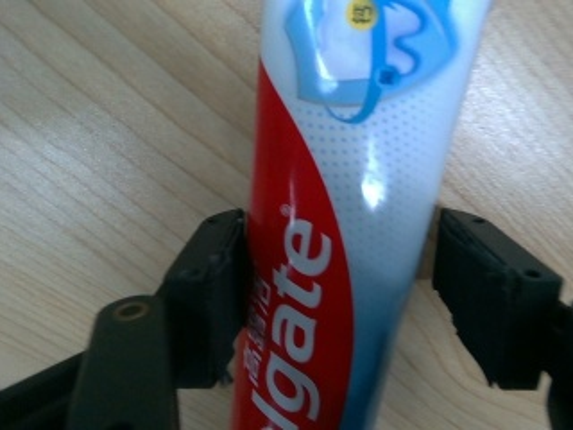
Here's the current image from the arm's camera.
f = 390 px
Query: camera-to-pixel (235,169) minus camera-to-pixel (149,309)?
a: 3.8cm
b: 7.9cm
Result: a
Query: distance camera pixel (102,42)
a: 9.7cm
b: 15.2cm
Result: a
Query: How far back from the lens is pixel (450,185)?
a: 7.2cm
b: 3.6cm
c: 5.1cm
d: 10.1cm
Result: d
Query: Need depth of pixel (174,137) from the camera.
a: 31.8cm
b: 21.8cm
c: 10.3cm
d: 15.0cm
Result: c
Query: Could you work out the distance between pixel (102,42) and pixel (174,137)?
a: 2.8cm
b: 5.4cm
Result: a
